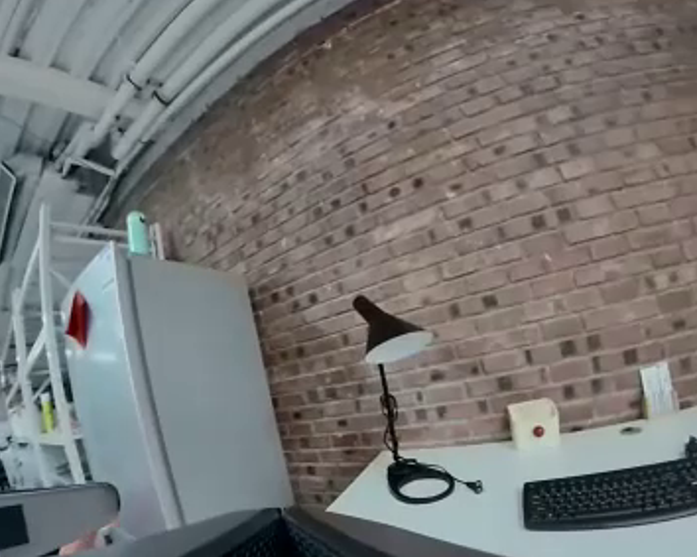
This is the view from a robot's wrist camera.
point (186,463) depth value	57.6 cm.
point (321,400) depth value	97.9 cm.
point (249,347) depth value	98.4 cm.
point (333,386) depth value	96.8 cm.
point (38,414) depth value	103.3 cm.
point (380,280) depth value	96.0 cm.
